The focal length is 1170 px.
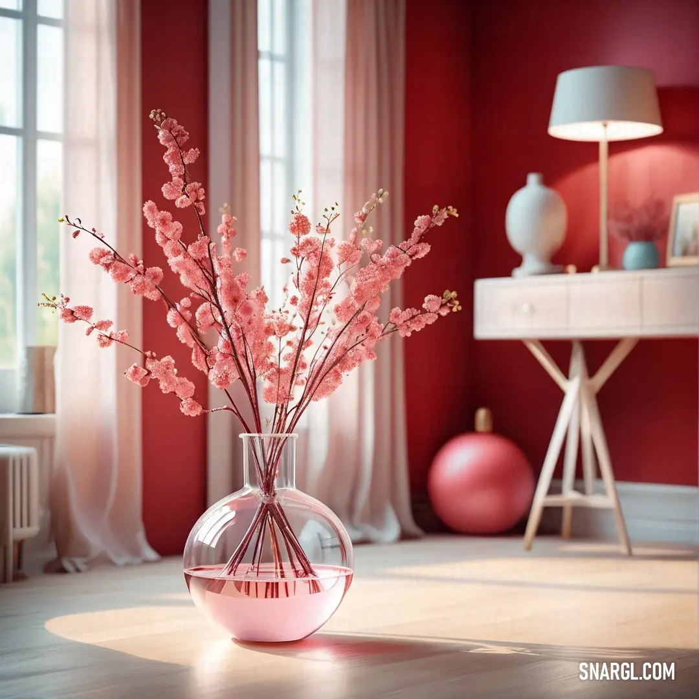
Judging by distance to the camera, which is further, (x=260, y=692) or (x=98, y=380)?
(x=98, y=380)

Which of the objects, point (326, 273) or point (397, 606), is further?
point (397, 606)

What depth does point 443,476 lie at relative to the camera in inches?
191

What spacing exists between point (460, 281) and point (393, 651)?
2.90 meters

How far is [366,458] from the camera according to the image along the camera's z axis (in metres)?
4.75

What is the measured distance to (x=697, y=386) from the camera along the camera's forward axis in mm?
4652

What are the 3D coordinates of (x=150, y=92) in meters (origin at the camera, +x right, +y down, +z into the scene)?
(-0.72, -0.93, 4.19)

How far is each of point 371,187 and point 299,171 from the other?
322 mm

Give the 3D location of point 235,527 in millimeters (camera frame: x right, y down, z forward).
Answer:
(-240, 373, 2445)

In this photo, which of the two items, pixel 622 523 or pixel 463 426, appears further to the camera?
pixel 463 426

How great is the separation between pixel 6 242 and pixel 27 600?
4.11 ft

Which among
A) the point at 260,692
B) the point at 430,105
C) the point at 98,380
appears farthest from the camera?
the point at 430,105

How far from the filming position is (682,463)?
4695 mm

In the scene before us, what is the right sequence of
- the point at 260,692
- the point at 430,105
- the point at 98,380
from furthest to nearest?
the point at 430,105 → the point at 98,380 → the point at 260,692

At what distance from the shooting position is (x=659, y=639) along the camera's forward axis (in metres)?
2.78

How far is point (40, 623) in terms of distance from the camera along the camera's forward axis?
9.71 feet

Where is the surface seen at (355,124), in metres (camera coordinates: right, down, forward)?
(0.02, -0.92, 4.76)

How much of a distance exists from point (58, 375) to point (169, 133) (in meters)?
1.76

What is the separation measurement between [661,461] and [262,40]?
7.65 ft

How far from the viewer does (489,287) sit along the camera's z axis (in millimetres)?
4621

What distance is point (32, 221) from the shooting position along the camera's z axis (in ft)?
13.0

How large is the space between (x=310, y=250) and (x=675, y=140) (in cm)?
273

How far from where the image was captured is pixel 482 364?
5.35 meters
